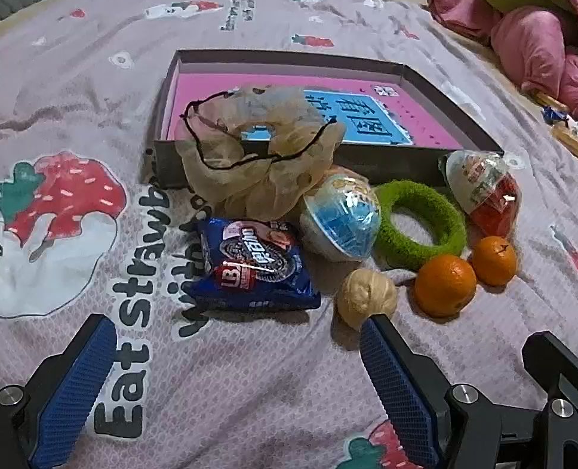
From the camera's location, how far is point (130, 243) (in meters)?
0.208

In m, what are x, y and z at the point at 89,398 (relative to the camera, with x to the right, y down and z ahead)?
(-0.054, 0.047, 0.084)

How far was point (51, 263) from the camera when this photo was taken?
0.183 meters

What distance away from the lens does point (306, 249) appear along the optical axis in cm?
22.5

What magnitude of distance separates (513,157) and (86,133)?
46.8cm

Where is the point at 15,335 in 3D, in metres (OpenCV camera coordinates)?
(-0.140, 0.055, 0.149)

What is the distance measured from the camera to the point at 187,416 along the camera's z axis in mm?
152

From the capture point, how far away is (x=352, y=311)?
0.184 m

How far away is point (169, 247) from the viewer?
214 mm

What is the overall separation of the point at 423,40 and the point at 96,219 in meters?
0.748

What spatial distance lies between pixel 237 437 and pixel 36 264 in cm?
15.0

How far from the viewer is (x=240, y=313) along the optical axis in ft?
0.623

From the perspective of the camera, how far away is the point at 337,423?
0.161 meters

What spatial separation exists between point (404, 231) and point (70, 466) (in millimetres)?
254

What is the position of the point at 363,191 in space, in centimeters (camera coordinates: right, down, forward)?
(4.4, -2.5, 21.1)

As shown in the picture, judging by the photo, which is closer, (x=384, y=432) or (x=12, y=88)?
(x=384, y=432)

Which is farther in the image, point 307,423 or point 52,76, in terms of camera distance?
point 52,76

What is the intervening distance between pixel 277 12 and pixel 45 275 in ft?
2.193

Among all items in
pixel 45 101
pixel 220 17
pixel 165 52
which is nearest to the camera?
pixel 45 101

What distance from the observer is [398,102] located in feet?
1.348

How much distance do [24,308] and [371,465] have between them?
200mm

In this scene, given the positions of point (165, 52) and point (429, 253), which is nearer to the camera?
point (429, 253)

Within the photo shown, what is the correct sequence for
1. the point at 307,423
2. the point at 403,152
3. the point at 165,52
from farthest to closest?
the point at 165,52
the point at 403,152
the point at 307,423
